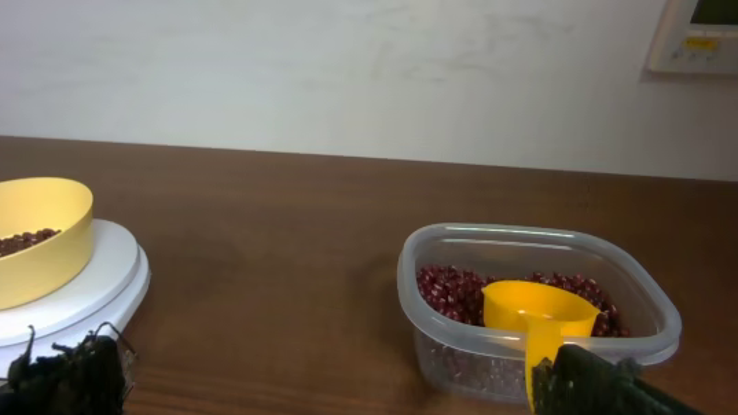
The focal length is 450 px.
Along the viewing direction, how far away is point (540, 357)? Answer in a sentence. From where the picture was taken, point (540, 357) is about 22.8 centimetres away.
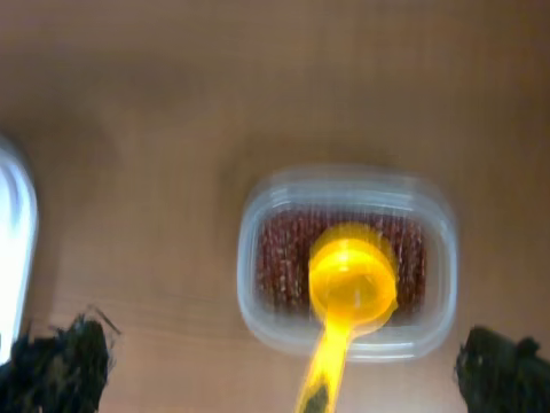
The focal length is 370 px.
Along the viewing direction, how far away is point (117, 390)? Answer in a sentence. From where the picture was taken, point (117, 390) is about 32.8 centimetres away.
